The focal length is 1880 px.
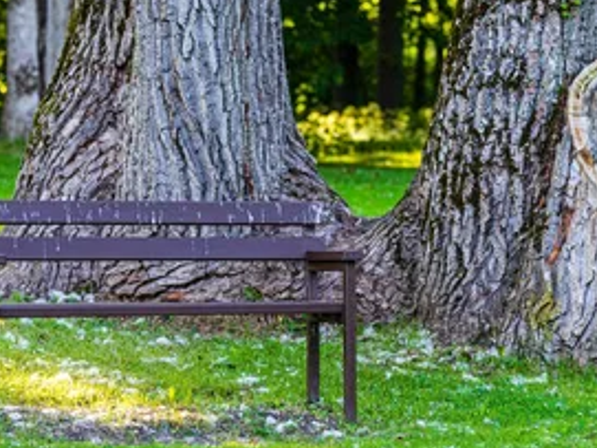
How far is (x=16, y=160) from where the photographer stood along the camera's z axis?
31.8 meters

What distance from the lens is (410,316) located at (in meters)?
13.5

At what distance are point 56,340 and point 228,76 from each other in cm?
239

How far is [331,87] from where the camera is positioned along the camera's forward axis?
45914mm

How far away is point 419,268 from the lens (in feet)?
44.4

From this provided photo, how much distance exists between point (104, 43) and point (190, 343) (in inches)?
112

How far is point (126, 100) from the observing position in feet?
47.4

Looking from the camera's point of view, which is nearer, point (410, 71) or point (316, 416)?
point (316, 416)

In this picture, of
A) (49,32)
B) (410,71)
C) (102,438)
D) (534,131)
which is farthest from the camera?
(410,71)

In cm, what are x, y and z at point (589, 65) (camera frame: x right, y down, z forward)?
(195, -106, 1267)

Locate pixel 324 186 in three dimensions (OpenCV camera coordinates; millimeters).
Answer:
(206, -293, 14717)

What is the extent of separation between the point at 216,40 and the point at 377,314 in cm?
241

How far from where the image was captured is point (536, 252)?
1266 cm

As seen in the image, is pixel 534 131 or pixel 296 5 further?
pixel 296 5

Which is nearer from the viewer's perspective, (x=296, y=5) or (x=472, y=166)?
(x=472, y=166)

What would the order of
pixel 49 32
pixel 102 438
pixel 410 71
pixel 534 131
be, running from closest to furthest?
pixel 102 438, pixel 534 131, pixel 49 32, pixel 410 71

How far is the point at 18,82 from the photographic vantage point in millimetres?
33560

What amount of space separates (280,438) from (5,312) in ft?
5.41

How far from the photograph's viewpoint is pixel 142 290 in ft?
46.3

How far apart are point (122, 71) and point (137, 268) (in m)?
1.68

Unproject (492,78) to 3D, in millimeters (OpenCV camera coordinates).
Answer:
(1330, -999, 12946)

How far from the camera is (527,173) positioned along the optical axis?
1279 centimetres

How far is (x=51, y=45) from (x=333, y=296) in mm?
19285
